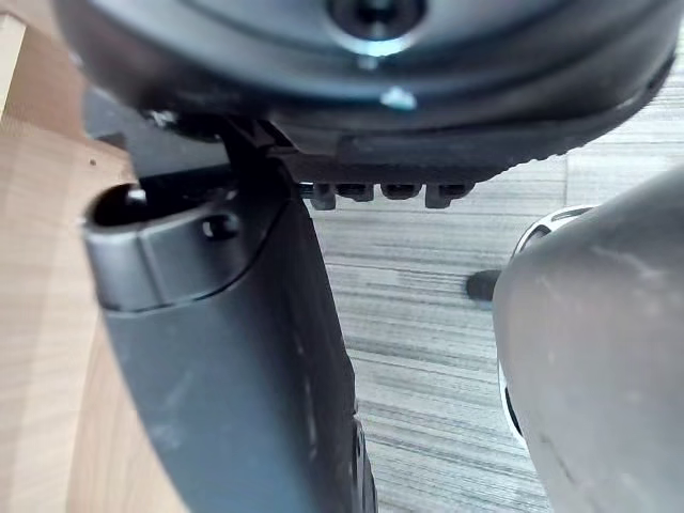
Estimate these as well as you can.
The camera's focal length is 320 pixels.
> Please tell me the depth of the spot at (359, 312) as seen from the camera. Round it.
Approximately 25 in.
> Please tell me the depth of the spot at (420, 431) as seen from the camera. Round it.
Approximately 23 in.
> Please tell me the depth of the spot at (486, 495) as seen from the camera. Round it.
Approximately 21 in.
